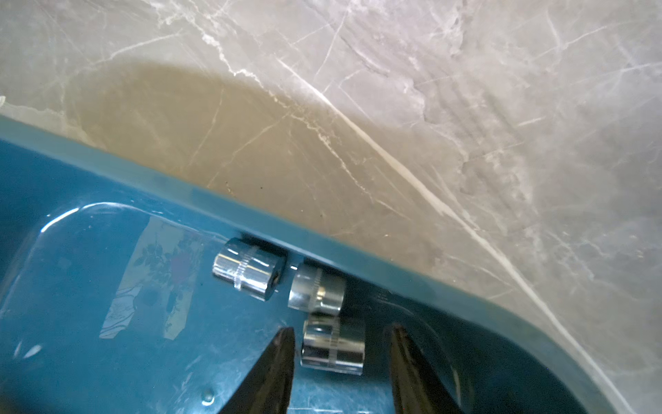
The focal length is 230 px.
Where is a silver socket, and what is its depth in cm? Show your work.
Location: (318, 288)
Endpoints: (292, 284), (344, 297)
Span in the image = sqrt((344 - 292)^2 + (297 - 284)^2) = 54 px
Actual span ≈ 2.3 cm
Depth = focal length * actual span / span in the image = 230 * 2.3 / 54 = 9.8 cm
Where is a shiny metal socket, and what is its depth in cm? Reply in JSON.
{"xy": [249, 268], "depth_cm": 9.9}
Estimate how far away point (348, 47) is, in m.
0.137
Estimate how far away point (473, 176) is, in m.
0.124
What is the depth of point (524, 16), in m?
0.139
